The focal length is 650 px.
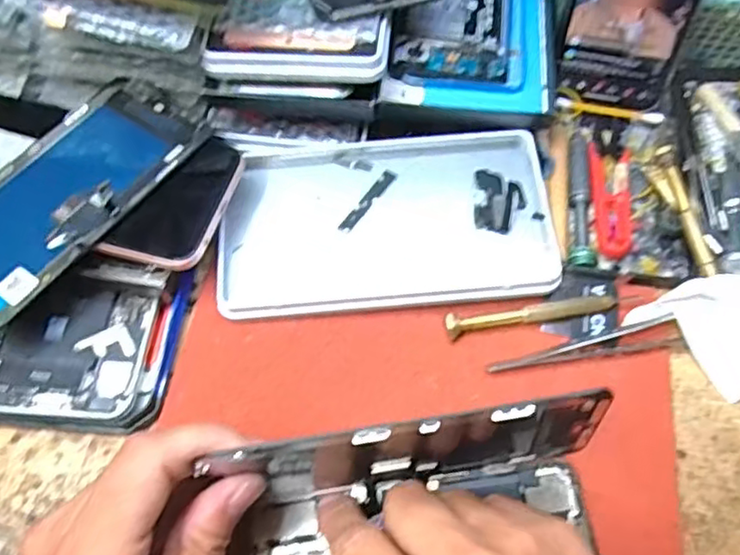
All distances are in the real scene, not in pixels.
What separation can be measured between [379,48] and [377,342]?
157 mm

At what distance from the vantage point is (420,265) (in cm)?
36.0

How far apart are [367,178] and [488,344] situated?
12.1cm

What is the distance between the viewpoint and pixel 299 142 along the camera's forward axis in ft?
1.276

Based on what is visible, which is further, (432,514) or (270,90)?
(270,90)

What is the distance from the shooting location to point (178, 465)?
0.758ft

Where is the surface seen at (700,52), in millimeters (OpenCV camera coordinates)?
(218, -148, 417)

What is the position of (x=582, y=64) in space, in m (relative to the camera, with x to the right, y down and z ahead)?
(0.134, -0.134, 0.401)

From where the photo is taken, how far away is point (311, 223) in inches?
14.60

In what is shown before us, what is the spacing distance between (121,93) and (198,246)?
114 mm

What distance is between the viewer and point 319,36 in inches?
13.67

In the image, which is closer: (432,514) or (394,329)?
(432,514)

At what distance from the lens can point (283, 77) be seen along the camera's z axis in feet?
1.179

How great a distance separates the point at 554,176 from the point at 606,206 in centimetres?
3.5

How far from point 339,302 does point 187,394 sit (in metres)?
0.091

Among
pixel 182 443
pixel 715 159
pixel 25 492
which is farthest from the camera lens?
pixel 715 159

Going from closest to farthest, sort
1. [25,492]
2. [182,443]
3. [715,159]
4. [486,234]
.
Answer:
1. [182,443]
2. [25,492]
3. [486,234]
4. [715,159]

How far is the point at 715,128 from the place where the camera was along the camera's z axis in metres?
0.409

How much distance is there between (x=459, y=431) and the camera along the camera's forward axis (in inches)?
11.51

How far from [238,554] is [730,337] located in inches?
10.48

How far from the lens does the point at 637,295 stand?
35.4 cm

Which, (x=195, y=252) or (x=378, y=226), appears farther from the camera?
(x=378, y=226)

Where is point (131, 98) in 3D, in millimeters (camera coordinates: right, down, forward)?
(-136, -102, 378)
